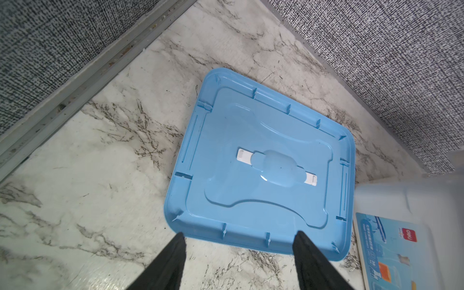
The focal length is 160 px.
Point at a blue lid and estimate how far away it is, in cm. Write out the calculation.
Location: (263, 178)
Endpoints: (252, 248), (282, 95)
Size in the image = sqrt((282 - 252)**2 + (248 - 95)**2) = 156 px
Actual size ~ 25.2 cm
Depth = focal length * actual size / size in the image = 160 * 25.2 / 156 = 25.8 cm
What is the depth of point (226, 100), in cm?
27.4
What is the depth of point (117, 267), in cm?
19.5
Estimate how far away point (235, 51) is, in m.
0.301
